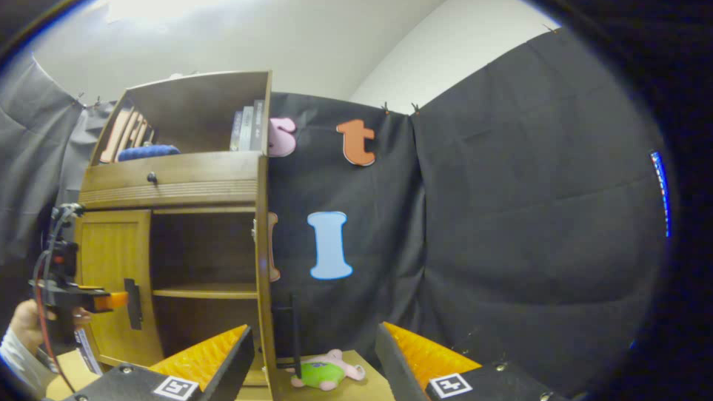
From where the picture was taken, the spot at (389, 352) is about 116 mm away.
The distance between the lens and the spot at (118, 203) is 345 mm.
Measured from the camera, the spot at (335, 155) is 1069 mm away.
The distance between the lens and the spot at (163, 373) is 50 mm.
